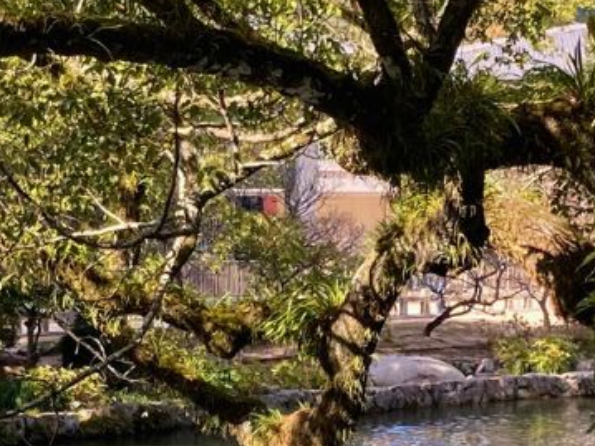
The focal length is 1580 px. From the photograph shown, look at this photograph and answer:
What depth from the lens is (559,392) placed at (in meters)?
23.4

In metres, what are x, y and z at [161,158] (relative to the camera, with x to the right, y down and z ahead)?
(-0.79, -0.37, 9.08)

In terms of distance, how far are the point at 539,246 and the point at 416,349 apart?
1731 centimetres

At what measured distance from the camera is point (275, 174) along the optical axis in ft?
65.6

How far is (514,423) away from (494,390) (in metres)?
1.97

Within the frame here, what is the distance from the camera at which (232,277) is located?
27461mm

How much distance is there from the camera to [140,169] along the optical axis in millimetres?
8945

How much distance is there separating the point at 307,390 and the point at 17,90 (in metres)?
12.1

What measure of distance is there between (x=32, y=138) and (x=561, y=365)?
54.9 feet

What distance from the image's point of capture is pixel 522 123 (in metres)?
7.59

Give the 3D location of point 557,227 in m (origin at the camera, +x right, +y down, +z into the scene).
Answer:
(1.31, 0.03, 8.12)

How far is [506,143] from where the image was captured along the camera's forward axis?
743 cm

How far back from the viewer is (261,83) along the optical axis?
658 centimetres

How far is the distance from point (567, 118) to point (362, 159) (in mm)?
1054

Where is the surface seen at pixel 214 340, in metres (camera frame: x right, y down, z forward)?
(-0.47, 0.66, 8.83)

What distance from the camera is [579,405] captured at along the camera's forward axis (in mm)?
22680

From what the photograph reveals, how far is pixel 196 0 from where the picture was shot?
6936 millimetres
